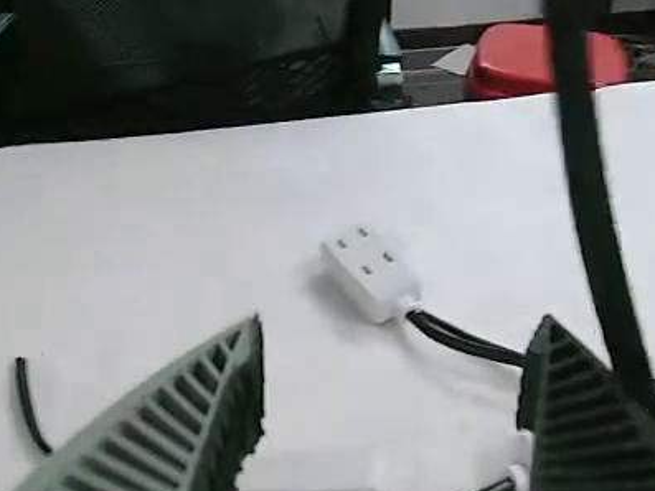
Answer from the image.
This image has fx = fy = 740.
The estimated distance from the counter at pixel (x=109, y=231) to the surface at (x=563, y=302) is 23 cm.
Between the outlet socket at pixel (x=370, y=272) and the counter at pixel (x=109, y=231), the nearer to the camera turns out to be the outlet socket.
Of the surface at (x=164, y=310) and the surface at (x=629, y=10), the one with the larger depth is the surface at (x=629, y=10).
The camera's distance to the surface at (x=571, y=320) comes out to 35 cm.
